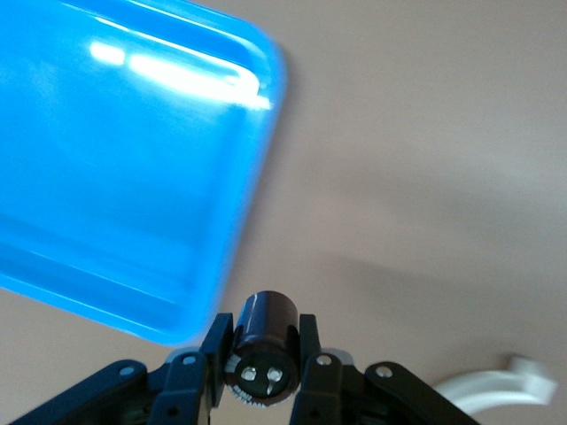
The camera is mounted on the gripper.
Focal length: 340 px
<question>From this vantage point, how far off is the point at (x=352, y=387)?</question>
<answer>0.110m.</answer>
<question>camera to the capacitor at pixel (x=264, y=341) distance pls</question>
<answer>0.128m.</answer>
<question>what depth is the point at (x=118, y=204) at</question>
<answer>0.295m.</answer>
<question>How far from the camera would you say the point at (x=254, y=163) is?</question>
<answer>0.251m.</answer>
